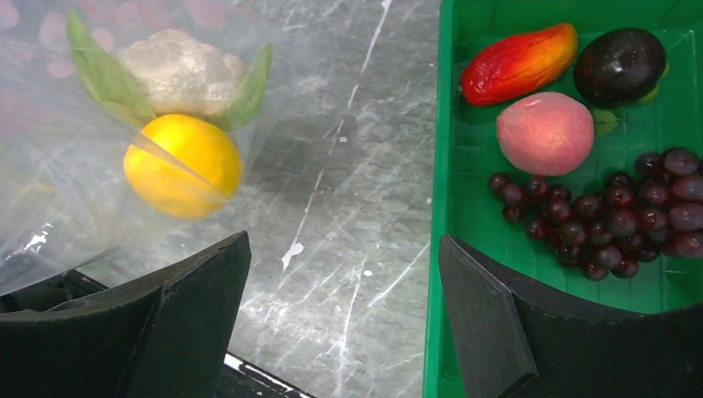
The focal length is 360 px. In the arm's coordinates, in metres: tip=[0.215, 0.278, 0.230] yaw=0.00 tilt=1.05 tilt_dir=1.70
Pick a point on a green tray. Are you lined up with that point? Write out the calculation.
Green tray: at (660, 126)
Spot straight below the gripper: (403, 250)
Gap right in the picture ≈ 0.238 m
Gap up in the picture ≈ 0.111 m
Picture right, in the arm's axes = (cos(yaw), sin(yaw)) = (cos(0.00), sin(0.00)) = (1.000, 0.000)
Picture up, in the arm's axes = (-sin(yaw), cos(yaw)) = (0.000, 1.000)
Move = gap right · picture right + gap up · picture up = 0.238 · (1.000, 0.000) + 0.111 · (0.000, 1.000) = (0.238, 0.111) m
Target = tip + move = (0.215, 0.278) + (0.238, 0.111) = (0.453, 0.389) m
Distance to move = √(0.238² + 0.111²) = 0.263 m
Lined up (within 0.02 m)? 0.263 ≥ 0.02, so no
